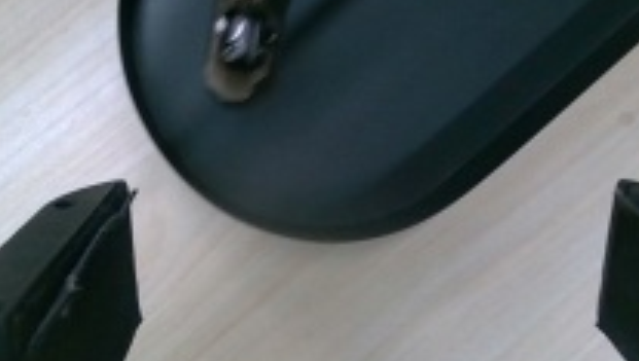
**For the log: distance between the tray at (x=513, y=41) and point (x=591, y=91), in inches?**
Around 1.5in.

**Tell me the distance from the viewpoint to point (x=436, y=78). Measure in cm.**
It's about 26.9cm away.

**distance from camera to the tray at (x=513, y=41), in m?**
I'd estimate 0.271m.

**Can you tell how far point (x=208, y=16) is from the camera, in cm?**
The depth is 25.5cm.

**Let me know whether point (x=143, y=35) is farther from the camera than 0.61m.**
Nope

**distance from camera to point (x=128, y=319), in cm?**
The camera is 9.5cm from point (x=128, y=319).

